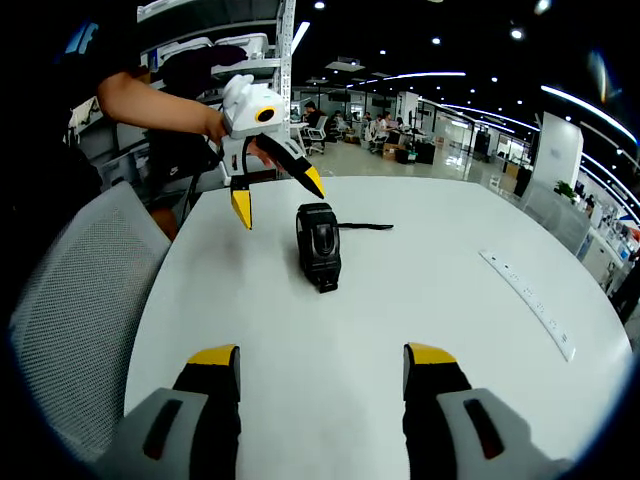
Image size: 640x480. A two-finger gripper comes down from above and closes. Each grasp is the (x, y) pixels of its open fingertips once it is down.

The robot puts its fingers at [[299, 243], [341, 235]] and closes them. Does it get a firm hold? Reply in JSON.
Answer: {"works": true}

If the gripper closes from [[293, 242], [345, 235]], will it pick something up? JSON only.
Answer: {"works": true}

